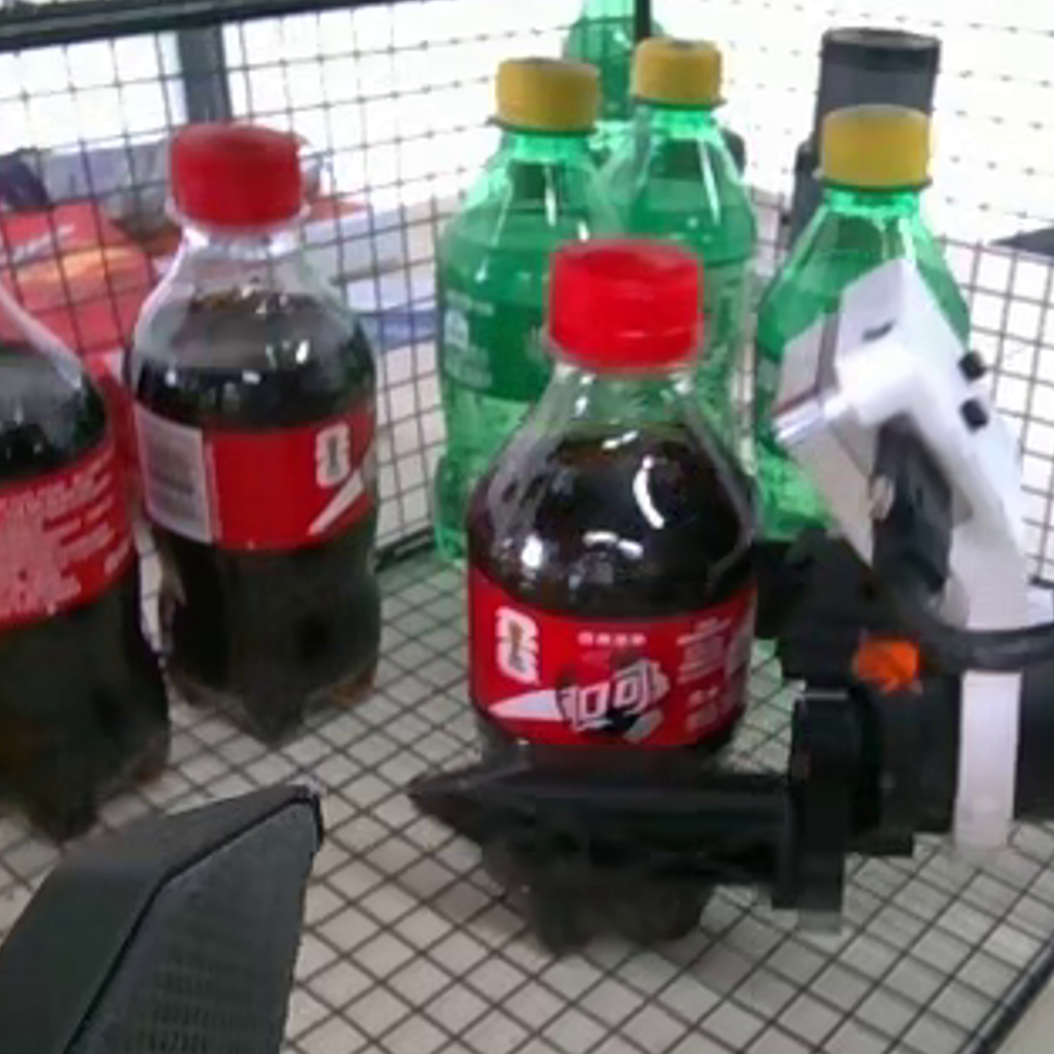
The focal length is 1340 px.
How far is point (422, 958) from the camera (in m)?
0.31
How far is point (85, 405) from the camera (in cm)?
28.6
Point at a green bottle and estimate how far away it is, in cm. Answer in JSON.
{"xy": [533, 200], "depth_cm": 37.6}
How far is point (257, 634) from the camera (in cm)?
34.3
